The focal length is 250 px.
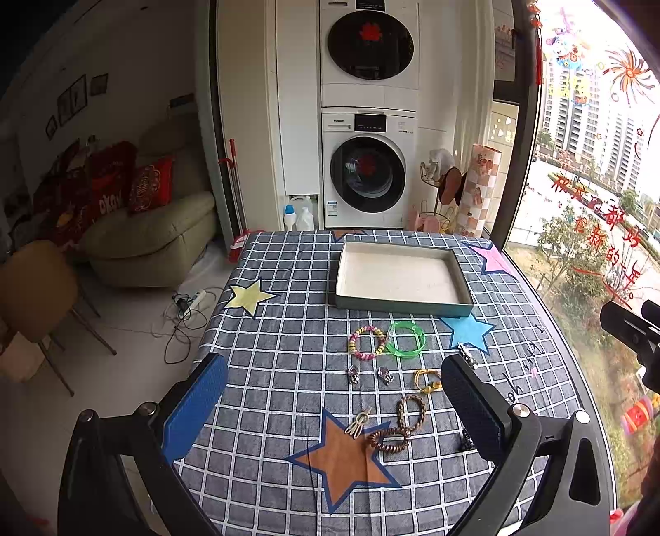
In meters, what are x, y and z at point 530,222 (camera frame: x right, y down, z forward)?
(1.092, -0.331, 1.067)

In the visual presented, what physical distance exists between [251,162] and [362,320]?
43.47 inches

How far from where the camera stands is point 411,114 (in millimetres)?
1256

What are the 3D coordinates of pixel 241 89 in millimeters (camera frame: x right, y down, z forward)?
(-450, -955, 937)

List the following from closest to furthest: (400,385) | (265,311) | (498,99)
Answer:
(400,385)
(265,311)
(498,99)

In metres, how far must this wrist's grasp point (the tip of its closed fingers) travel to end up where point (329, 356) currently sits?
0.31

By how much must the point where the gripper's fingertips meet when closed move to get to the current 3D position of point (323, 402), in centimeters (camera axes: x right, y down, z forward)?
(-1.4, 15.0, 23.0)

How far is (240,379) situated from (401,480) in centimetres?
30.0

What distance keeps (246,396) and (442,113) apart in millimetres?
1791

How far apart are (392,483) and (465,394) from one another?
0.936 ft

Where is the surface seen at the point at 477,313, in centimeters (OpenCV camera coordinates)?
(31.5, 7.0, 48.7)

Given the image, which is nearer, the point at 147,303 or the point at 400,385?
the point at 400,385

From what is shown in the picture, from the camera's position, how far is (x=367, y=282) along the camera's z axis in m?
0.57

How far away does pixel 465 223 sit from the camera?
4.098 ft

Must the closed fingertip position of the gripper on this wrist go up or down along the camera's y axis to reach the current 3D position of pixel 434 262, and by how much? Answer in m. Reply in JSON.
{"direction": "up", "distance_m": 0.085}

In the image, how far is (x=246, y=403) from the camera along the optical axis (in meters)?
0.35

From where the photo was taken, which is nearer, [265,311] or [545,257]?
[265,311]

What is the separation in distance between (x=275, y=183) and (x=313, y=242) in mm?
793

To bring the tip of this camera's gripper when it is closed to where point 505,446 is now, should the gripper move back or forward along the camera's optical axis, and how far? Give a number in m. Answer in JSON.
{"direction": "back", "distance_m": 0.075}

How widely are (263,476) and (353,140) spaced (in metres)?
1.57

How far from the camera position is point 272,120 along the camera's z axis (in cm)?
115.0

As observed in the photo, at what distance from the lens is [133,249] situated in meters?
1.04

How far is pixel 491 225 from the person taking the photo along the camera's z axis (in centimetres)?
141.4

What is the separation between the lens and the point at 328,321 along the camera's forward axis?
0.49m

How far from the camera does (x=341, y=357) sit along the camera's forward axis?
0.42 metres

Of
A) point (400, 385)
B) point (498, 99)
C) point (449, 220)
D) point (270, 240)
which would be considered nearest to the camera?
point (400, 385)

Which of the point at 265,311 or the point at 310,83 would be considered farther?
the point at 310,83
